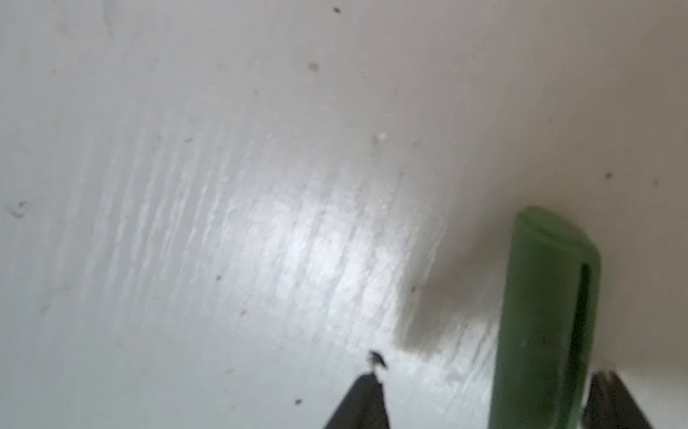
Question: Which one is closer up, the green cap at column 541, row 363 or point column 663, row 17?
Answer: point column 663, row 17

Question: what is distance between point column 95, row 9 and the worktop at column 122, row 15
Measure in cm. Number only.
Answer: 0.5

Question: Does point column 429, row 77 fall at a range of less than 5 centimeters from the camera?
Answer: No.

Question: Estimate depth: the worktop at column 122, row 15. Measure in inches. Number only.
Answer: 4.0

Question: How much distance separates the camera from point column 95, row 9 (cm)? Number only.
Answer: 10.4

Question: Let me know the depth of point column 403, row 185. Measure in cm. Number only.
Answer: 9.9

